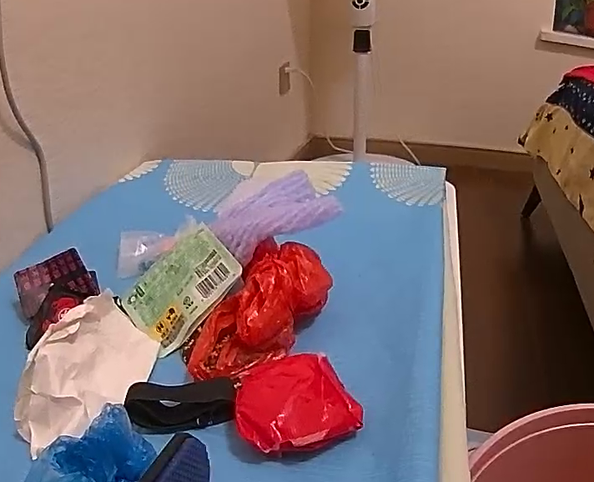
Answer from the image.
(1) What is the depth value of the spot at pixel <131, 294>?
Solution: The spot at pixel <131, 294> sits about 0.417 meters away.
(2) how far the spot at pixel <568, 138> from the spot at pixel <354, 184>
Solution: About 0.539 meters.
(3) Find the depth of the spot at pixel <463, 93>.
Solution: Roughly 1.563 meters.
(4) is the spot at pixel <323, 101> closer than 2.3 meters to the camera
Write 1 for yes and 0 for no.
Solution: 1
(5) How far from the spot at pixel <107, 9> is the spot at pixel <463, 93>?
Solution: Estimated: 1.242 meters.
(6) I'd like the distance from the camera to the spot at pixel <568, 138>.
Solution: It's roughly 0.896 meters from the lens.
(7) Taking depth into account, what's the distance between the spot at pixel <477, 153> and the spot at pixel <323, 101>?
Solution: They're about 0.547 meters apart.
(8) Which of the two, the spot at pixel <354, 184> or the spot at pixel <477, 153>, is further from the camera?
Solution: The spot at pixel <477, 153> is more distant.
